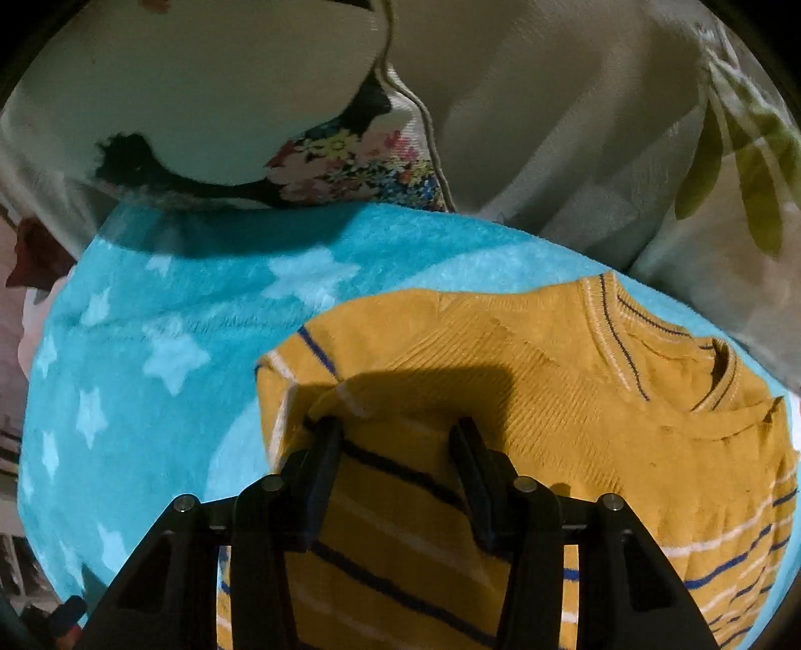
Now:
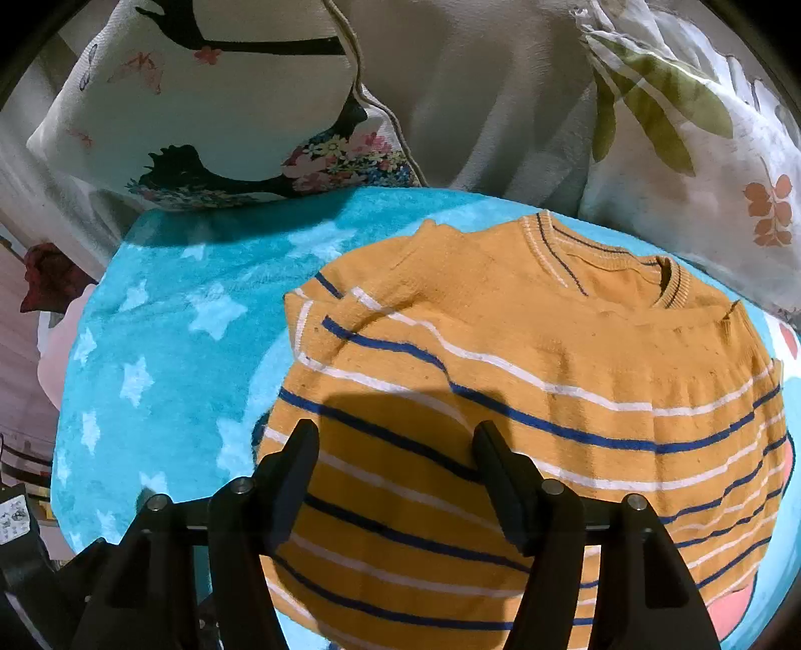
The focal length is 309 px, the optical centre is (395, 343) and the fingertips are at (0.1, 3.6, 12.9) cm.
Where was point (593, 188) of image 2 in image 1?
[661, 248]
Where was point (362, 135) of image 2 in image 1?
[381, 134]
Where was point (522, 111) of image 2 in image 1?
[595, 135]
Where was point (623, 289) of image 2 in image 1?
[678, 382]
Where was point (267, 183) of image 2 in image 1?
[245, 189]
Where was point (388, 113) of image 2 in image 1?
[419, 107]
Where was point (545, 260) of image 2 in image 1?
[606, 345]
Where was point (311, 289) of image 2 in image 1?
[292, 354]
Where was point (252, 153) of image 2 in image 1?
[223, 147]
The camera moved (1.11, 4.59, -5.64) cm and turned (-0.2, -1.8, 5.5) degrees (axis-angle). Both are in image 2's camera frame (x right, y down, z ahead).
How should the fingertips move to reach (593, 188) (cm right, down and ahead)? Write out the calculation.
Same point in image 1: (661, 248)
Lens distortion: too large to triangulate
Depth: about 19.1 cm
Right of the camera: about 16.3 cm
Down from the camera: about -12.7 cm
Offset = (right, down, depth) - fingertips = (16.3, -12.7, 19.1) - (0.1, 3.6, 12.9) = (16.2, -16.3, 6.2) cm
If I closed now, would that point be between the fingertips? no
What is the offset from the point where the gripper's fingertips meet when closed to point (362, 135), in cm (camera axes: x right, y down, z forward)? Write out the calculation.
Same point in image 1: (381, 134)
Lens distortion: too large to triangulate
Depth: about 19.5 cm
Right of the camera: about -2.5 cm
Down from the camera: about -15.8 cm
Offset = (right, down, depth) - fingertips = (-2.5, -15.8, 19.5) - (0.1, 3.6, 12.9) = (-2.6, -19.4, 6.6) cm
If I closed now, would that point be between the fingertips? no
